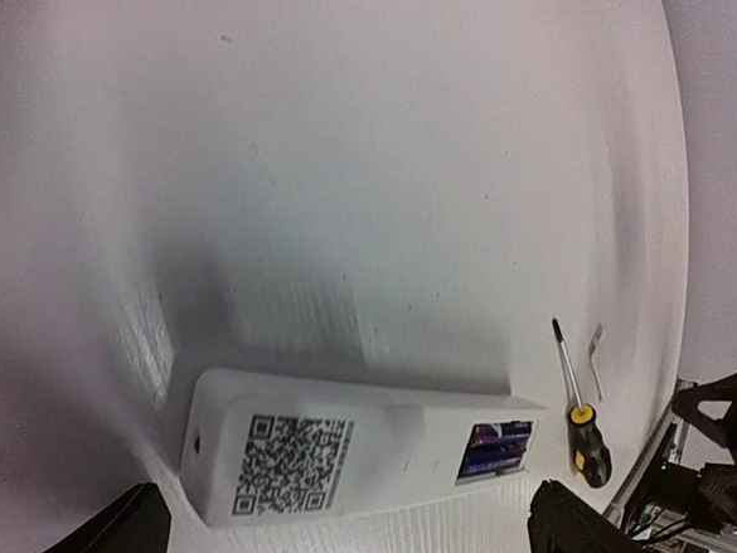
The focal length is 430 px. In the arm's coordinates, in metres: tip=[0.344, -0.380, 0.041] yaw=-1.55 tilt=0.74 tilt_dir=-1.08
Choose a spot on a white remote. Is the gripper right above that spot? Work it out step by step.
White remote: pixel (334, 461)
Where the gripper would land: (320, 498)
Gap right in the picture ≈ 0.004 m
Gap up in the picture ≈ 0.010 m
Picture right, in the arm's axes = (cos(yaw), sin(yaw)) = (cos(-1.55), sin(-1.55)) = (0.021, -1.000)
Picture up, in the arm's axes = (-sin(yaw), cos(yaw)) = (1.000, 0.021)
Move = gap right × picture right + gap up × picture up = 0.004 × (0.021, -1.000) + 0.010 × (1.000, 0.021) = (0.010, -0.004) m
Goal = tip + move = (0.344, -0.380) + (0.010, -0.004) = (0.354, -0.384) m
Distance to move = √(0.010² + (-0.004)²) = 0.011 m
Lined up (within 0.02 m)? 0.011 < 0.02, so yes
